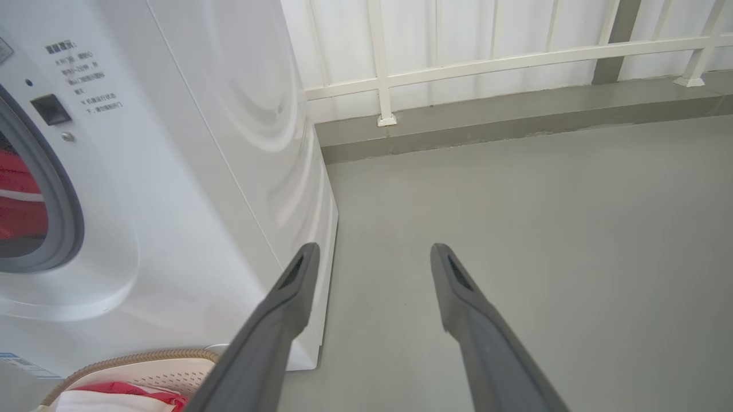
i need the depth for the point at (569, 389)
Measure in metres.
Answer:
0.380 m or so.
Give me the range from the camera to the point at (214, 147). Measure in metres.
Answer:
Close to 0.253 m.
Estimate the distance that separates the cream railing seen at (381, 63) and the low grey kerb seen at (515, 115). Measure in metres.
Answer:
Estimated: 0.482 m.
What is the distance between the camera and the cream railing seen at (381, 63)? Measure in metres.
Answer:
0.880 m.
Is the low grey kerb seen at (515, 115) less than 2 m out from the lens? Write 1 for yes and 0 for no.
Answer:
1
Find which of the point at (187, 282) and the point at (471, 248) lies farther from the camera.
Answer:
The point at (471, 248) is further.
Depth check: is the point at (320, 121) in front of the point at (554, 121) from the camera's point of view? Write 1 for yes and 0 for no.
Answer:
0
